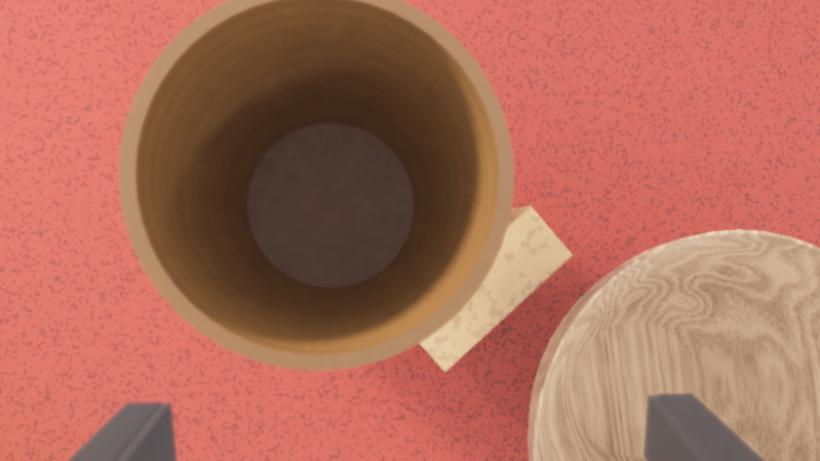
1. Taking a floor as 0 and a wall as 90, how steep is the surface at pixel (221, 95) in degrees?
89°
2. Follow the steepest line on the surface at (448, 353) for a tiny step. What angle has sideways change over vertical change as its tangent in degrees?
90°
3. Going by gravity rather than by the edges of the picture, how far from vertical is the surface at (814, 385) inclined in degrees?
29°
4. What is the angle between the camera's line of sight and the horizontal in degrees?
84°
